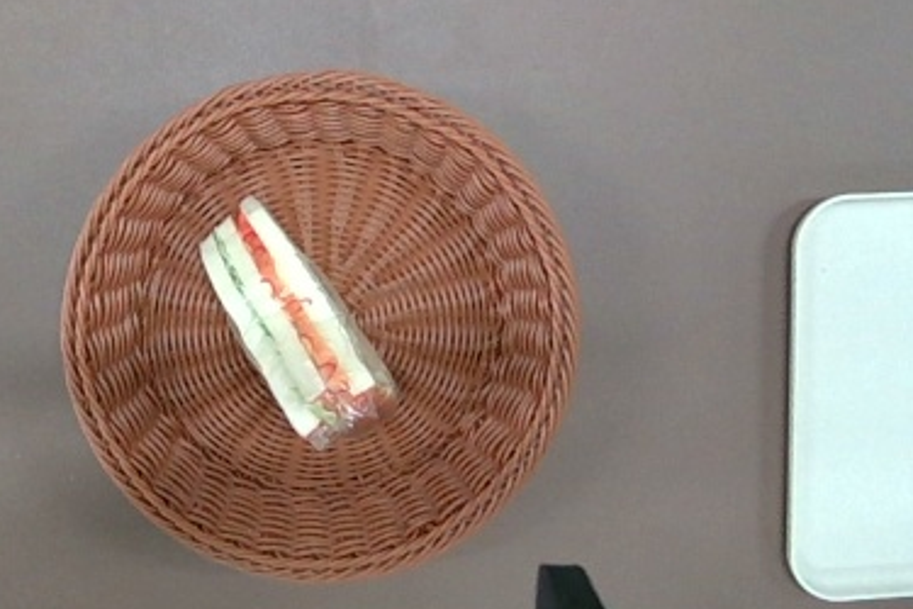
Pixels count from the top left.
**Question:** To push the sandwich off the nearer of the photo's left and right edges, which side of it do I poke, right or left?
[A] right [B] left
**Answer:** [A] right

**Question:** If this photo were rotated a quarter turn clockwise, which part would the round reddish-brown basket near x=135, y=408 end up in, top or bottom?
[A] bottom [B] top
**Answer:** [B] top

